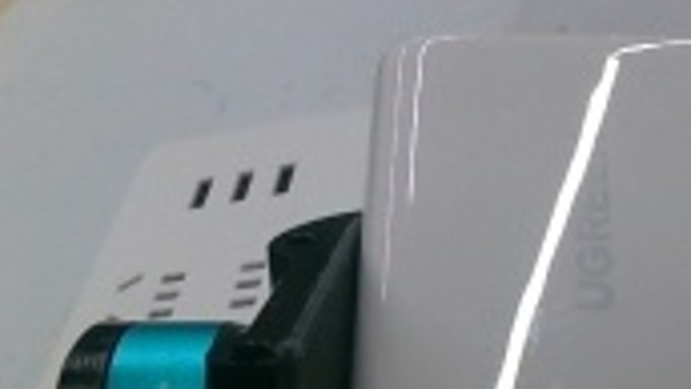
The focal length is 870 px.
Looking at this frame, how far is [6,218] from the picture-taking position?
38.3 cm

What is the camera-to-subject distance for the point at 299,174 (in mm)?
275

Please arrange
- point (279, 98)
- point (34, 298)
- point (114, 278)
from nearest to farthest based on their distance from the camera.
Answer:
point (114, 278) < point (34, 298) < point (279, 98)

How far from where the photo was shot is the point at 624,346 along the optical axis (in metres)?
0.072

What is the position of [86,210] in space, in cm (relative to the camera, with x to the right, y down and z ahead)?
(-10.0, 0.7, 36.8)

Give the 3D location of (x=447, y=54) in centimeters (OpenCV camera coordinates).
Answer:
(1.1, -1.4, 9.1)

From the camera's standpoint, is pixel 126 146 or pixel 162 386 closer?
pixel 162 386

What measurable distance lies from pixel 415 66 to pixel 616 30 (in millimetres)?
261

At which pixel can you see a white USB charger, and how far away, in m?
(588,274), 0.076 m

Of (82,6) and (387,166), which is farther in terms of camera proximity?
(82,6)

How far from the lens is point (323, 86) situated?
14.77 inches

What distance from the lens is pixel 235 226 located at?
26.7 cm

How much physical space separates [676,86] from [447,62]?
0.077ft

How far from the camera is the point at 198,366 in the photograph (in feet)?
0.243

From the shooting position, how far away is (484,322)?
75 millimetres

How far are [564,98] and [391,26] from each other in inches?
12.39

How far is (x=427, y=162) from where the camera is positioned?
8.5cm
